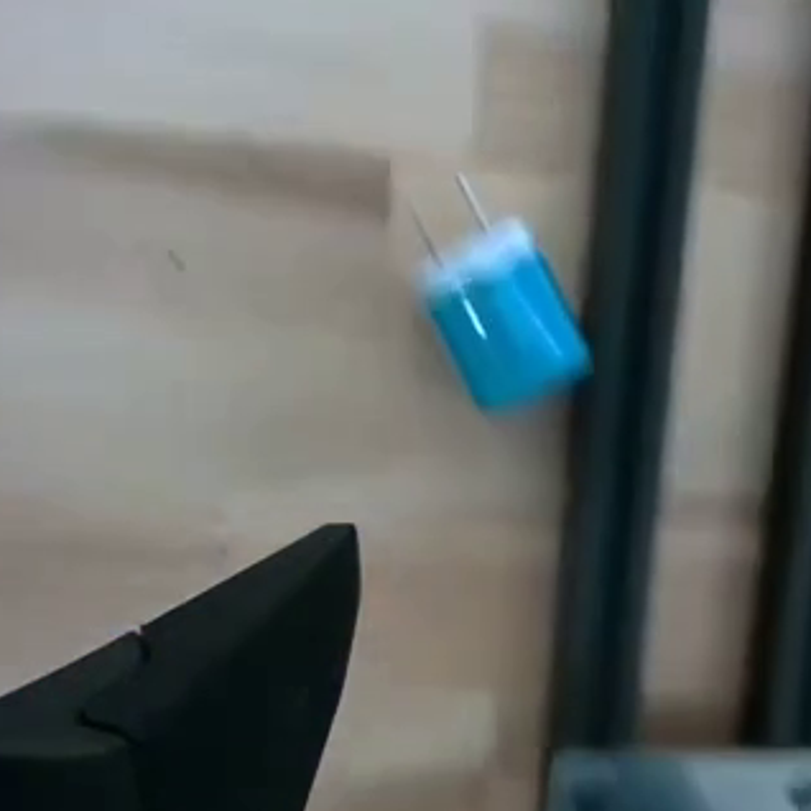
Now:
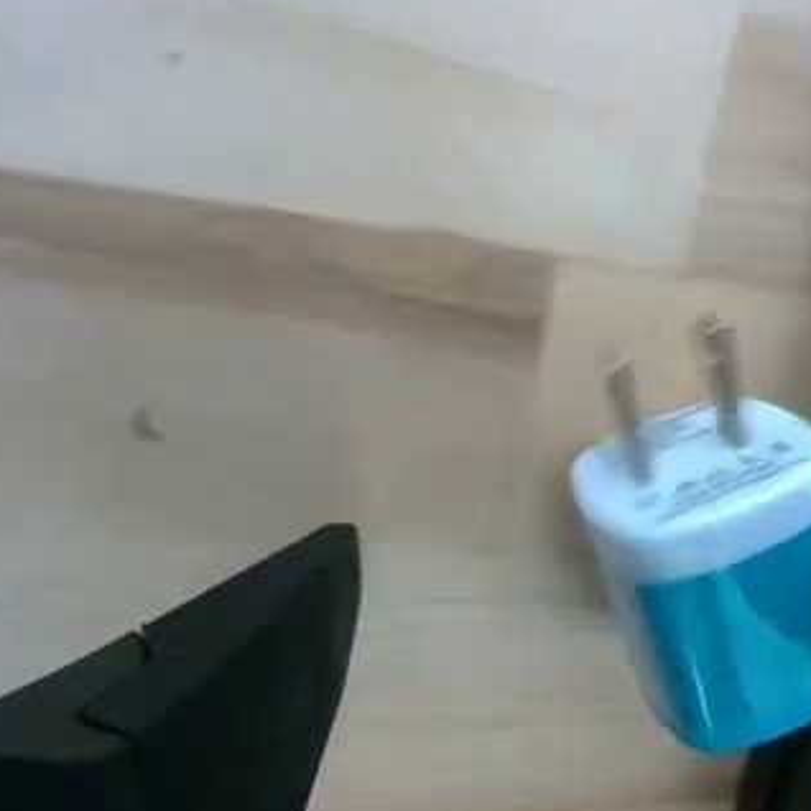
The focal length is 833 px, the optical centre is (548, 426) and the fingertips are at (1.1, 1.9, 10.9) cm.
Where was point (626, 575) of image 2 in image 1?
[428, 307]
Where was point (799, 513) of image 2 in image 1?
[512, 259]
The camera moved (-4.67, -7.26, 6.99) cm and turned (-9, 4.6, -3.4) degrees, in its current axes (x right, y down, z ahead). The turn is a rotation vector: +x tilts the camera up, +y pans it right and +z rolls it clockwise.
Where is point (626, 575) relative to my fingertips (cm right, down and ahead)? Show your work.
Match in image 1: (428, 307)
Lens distortion: small
Without the rotation = (428, 307) rotated by (9, -4.6, 3.4) degrees = (365, 157)
Disparity in y = 157 - 575 = -418 px
Pixels from centre = 157 - 426 = -269 px
Depth = (focal length * move down - pixels from centre * move ahead) / disparity = (833 * (-7.26) - (-269) * 6.99) / (-418) = (-6047.58 - (-1880.31)) / (-418) = -4167.27 / (-418) = 10.0 cm
Right of the camera = (x - centre x) * depth / focal length = (626 - 548) * 10.0 / 833 = 0.9 cm
Down from the camera = (y - centre y) * depth / focal length = (575 - 426) * 10.0 / 833 = 1.8 cm
Offset = (right, down, depth) - fingertips = (0.9, 1.8, 10.0) - (1.1, 1.9, 10.9) = (-0.2, -0.1, -0.9) cm
Between the fingers? yes
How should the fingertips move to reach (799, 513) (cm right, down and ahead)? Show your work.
Match in image 1: (512, 259)
Lens distortion: small
Without the rotation = (512, 259) rotated by (9, -4.6, 3.4) degrees = (456, 112)
Disparity in y = 112 - 513 = -401 px
Pixels from centre = 112 - 426 = -314 px
Depth = (focal length * move down - pixels from centre * move ahead) / disparity = (833 * (-7.26) - (-314) * 6.99) / (-401) = (-6047.58 - (-2194.86)) / (-401) = -3852.72 / (-401) = 9.6 cm
Right of the camera = (x - centre x) * depth / focal length = (799 - 548) * 9.6 / 833 = 2.9 cm
Down from the camera = (y - centre y) * depth / focal length = (513 - 426) * 9.6 / 833 = 1.0 cm
Offset = (right, down, depth) - fingertips = (2.9, 1.0, 9.6) - (1.1, 1.9, 10.9) = (1.8, -0.9, -1.3) cm
Between the fingers? maybe
